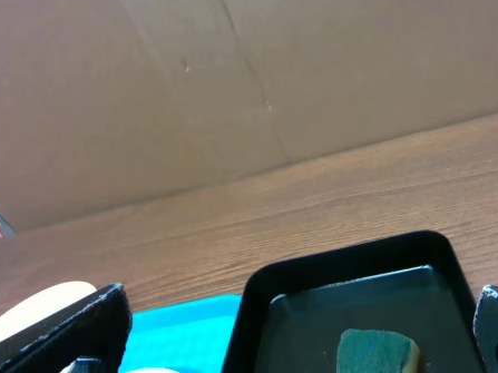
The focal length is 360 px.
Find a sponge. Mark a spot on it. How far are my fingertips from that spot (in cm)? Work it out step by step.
Where the fingertips would meet: pixel (300, 303), depth ≈ 9.5 cm
Sponge: pixel (374, 351), depth ≈ 24.9 cm
Ahead = object depth - fingertip depth = 24.9 - 9.5 = 15.4 cm
Right of the fingertips ≈ 5.1 cm
Down from the fingertips ≈ 9.0 cm
Straight-line distance = sqrt(ahead^2 + right^2 + down^2) = sqrt(15.4^2 + 5.1^2 + 9.0^2) = 18.6 cm
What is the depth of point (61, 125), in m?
0.686
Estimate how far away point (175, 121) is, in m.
0.645
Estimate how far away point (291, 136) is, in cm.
62.8
